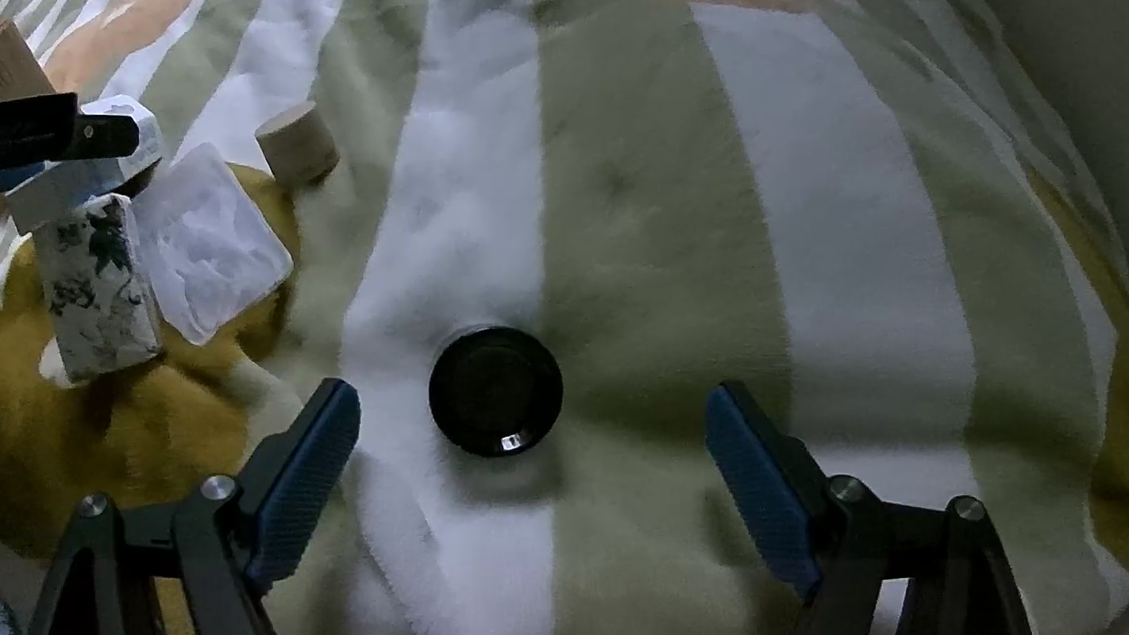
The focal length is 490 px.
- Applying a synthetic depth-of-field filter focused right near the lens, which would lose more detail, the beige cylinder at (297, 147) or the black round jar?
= the beige cylinder
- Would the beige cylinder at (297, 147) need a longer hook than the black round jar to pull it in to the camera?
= yes
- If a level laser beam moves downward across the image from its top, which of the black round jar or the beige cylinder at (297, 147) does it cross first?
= the beige cylinder
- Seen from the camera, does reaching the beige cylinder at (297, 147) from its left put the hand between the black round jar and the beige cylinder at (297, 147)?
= no
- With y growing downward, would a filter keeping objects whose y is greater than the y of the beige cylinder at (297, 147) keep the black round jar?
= yes
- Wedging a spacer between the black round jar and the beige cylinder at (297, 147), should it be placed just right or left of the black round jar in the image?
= left
